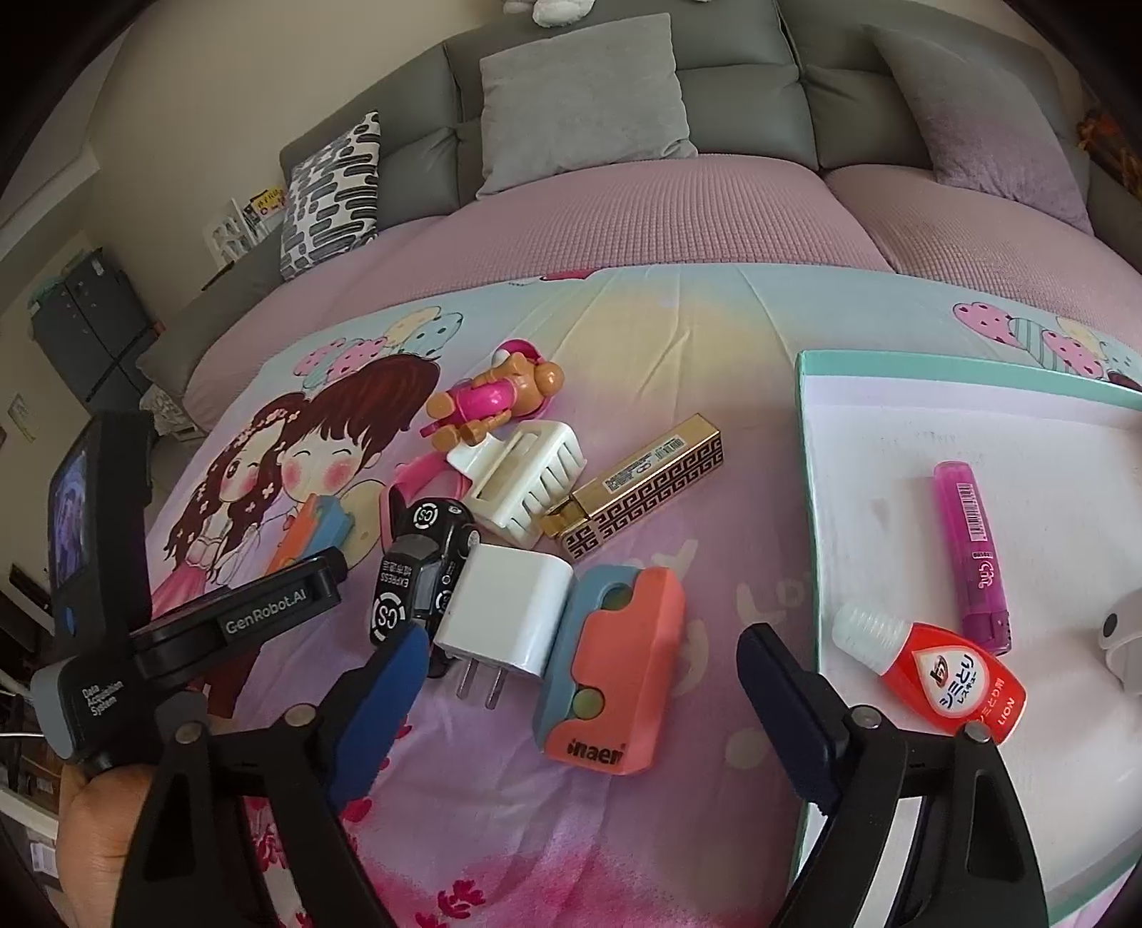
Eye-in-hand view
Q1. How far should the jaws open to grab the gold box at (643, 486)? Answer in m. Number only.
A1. 0.023

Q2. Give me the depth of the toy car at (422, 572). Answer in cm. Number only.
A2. 15.5

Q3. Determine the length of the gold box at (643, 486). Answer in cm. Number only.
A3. 8.0

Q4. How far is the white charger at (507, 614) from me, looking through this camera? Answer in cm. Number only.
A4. 14.6

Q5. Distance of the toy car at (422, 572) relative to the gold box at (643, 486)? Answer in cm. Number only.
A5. 9.1

